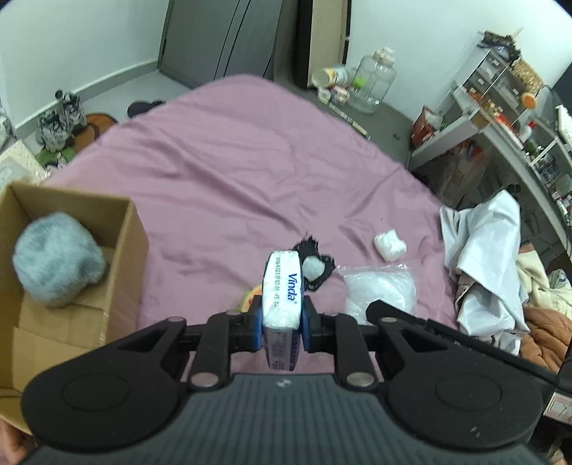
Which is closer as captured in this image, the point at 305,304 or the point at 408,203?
the point at 305,304

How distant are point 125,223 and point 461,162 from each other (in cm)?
94.2

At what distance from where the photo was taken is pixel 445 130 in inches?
20.74

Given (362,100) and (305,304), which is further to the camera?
(362,100)

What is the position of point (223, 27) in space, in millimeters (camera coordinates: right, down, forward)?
(-273, -979, 922)

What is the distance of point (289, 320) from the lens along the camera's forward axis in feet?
0.385

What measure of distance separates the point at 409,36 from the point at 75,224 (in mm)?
1057

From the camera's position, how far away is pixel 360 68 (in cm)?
66.6

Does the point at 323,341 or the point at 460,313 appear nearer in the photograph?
the point at 323,341

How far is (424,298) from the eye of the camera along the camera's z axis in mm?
350

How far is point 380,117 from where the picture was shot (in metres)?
0.759

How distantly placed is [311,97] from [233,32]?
0.683m

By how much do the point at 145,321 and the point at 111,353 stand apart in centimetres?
19.5

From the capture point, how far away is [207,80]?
3.823 feet

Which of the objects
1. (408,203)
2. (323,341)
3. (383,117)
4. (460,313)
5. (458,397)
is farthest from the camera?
(383,117)

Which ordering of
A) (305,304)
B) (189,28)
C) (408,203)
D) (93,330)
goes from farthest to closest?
1. (189,28)
2. (408,203)
3. (93,330)
4. (305,304)

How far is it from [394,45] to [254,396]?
1066 millimetres

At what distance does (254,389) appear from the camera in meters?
0.057

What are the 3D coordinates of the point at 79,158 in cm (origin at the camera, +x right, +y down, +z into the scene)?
(-28.8, -11.4, 28.2)

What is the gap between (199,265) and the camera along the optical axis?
10.93 inches

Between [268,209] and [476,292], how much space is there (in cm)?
38.6

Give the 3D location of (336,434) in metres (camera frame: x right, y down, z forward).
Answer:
(0.011, 0.039, 0.042)

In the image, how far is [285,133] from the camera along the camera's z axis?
447mm
